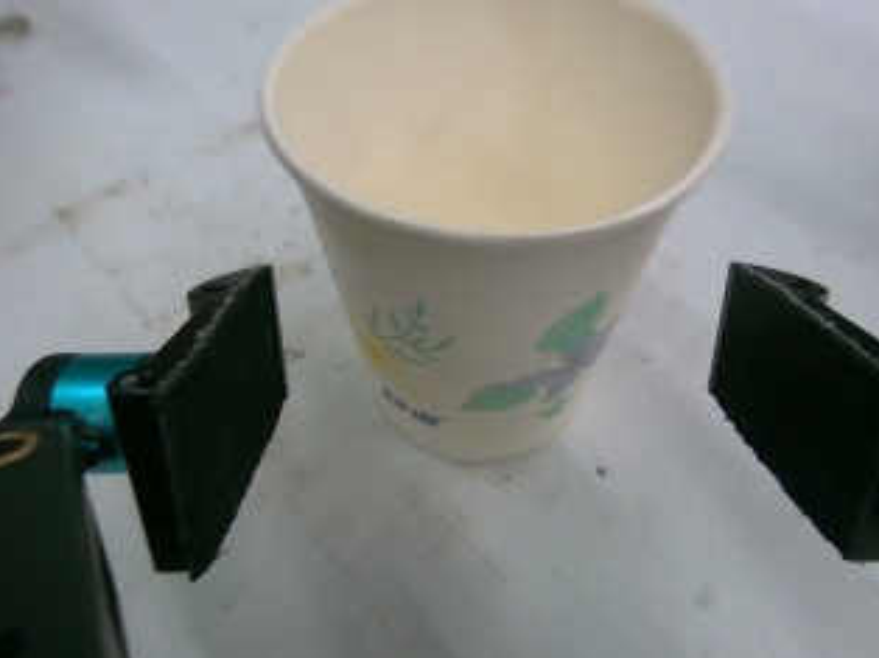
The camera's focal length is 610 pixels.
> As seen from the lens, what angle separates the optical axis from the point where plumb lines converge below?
About 39°.
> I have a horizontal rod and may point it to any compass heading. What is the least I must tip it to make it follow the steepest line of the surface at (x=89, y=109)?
About 0°.
